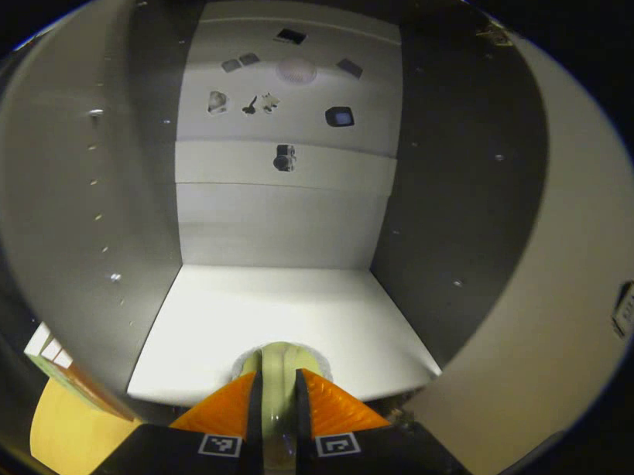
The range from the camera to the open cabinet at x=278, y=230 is 16.5 inches.
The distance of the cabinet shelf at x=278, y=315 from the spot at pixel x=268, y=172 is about 9.7 inches.
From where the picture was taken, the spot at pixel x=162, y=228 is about 11.6 inches away.
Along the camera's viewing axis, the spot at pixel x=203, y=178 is 13.9 inches out.
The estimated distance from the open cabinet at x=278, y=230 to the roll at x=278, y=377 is 12.6 inches.
